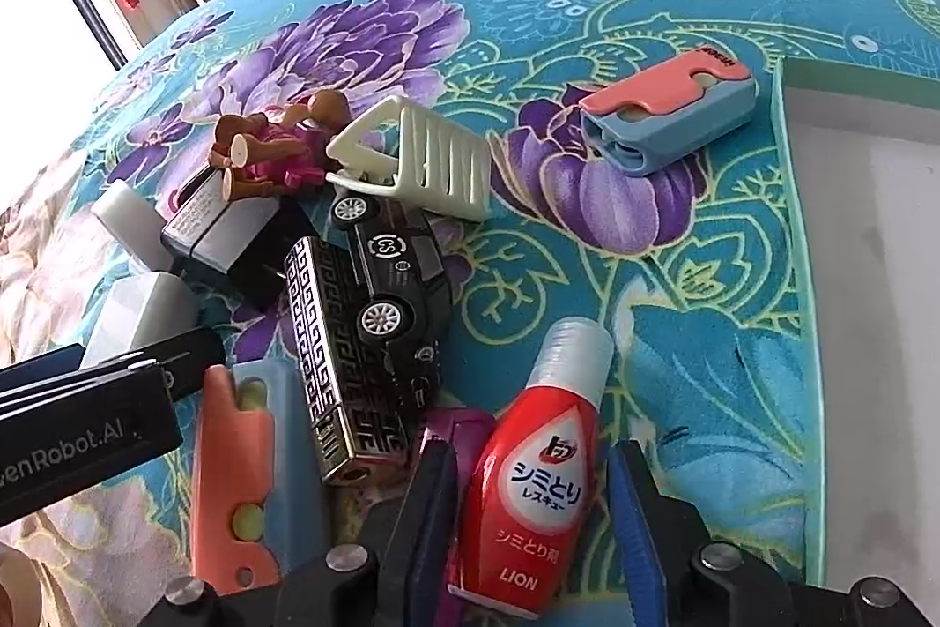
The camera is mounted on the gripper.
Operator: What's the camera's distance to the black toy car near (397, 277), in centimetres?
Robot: 14.1 cm
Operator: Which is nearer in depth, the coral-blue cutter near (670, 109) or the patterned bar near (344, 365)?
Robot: the patterned bar
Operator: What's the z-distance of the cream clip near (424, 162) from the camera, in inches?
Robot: 6.0 in
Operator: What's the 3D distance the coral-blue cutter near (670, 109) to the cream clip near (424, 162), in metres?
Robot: 0.093 m
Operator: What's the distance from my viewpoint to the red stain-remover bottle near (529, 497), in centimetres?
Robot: 11.1 cm
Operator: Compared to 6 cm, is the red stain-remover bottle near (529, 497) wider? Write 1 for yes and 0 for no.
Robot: 0
